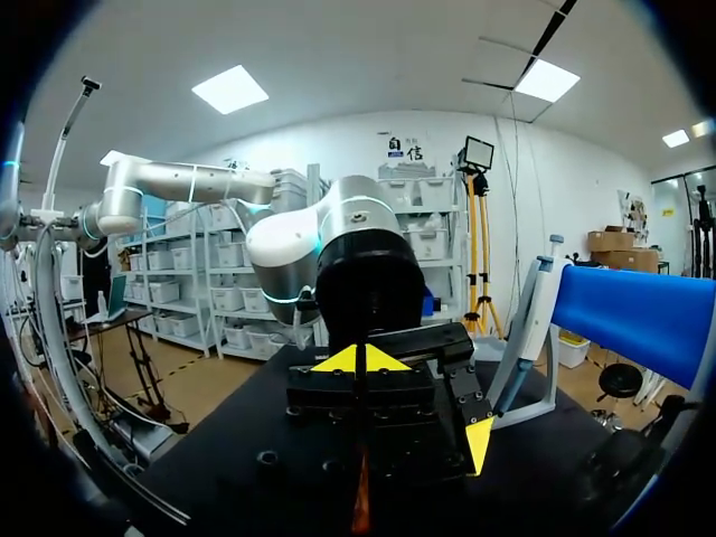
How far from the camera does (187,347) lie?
7.082ft

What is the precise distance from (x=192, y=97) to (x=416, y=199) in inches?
94.14

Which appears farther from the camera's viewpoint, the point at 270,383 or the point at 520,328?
the point at 270,383

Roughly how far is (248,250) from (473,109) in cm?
286.7

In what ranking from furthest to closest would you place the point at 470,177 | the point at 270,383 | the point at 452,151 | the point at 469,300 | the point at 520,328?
the point at 452,151 > the point at 469,300 > the point at 470,177 > the point at 270,383 > the point at 520,328

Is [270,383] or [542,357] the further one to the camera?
[542,357]

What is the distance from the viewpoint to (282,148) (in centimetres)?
239.6

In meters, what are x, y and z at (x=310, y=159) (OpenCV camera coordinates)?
(-0.573, -1.118, 2.365)

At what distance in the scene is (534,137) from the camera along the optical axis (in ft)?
6.833

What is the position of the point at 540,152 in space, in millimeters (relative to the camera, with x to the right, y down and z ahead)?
(2225, -1365, 2086)

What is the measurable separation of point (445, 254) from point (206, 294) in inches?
106.68

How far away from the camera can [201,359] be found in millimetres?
1919

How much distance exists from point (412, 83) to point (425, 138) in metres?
0.647

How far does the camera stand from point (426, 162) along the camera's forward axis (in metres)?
2.241

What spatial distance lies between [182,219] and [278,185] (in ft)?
4.352

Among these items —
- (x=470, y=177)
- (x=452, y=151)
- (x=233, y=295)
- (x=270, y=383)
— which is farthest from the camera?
(x=452, y=151)

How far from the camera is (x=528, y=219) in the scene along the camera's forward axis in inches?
84.78

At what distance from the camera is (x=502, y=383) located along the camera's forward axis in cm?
26.2

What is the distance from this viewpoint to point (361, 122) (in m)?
2.292

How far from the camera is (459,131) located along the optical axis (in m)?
2.188

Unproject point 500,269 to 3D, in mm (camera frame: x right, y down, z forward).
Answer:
(1458, 76, 2197)

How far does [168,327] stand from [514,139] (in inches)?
194.14
